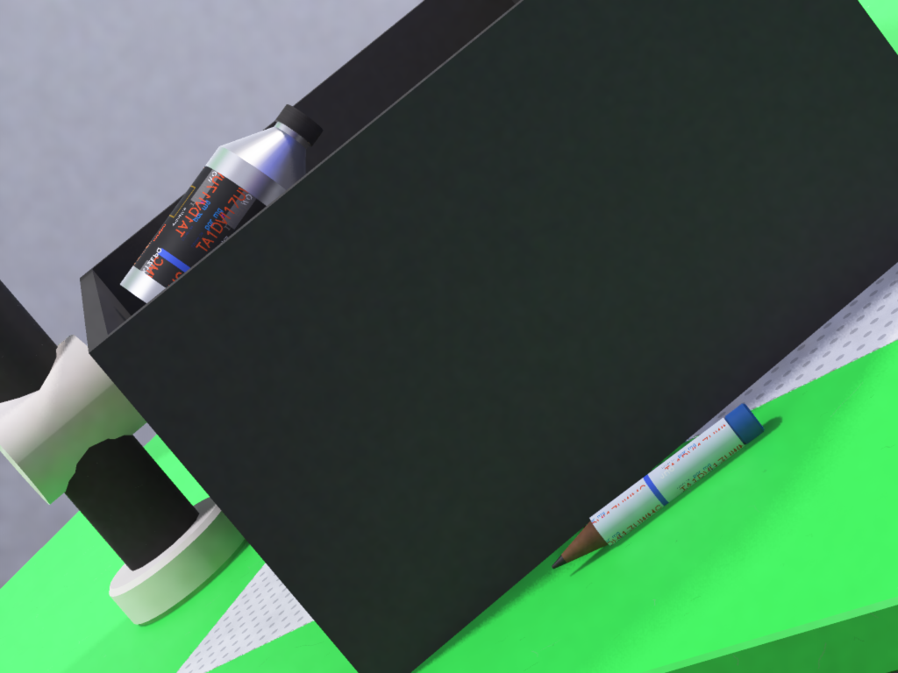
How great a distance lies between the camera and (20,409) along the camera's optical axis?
1.467m

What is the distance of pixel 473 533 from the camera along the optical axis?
3.332 ft

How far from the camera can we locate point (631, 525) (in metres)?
0.968

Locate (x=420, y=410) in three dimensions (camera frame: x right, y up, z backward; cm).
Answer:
(-1.4, -3.6, -100.6)

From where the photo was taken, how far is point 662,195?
1018mm

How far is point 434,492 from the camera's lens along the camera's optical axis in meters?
1.010

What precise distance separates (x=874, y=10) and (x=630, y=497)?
29.80 inches

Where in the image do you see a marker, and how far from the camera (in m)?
(665, 483), 0.964 m

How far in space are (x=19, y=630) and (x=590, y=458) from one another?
95.0 centimetres

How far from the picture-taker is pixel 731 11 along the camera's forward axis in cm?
101.7

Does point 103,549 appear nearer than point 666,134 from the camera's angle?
No

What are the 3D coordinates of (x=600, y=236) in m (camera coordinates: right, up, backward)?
(0.074, 0.049, -1.014)

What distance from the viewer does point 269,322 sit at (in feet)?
3.244

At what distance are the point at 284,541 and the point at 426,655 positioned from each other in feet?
0.297

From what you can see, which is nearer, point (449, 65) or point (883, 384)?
point (883, 384)

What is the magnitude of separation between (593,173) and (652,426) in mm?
129

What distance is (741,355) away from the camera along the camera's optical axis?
1.033m

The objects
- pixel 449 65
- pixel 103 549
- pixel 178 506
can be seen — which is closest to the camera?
pixel 449 65
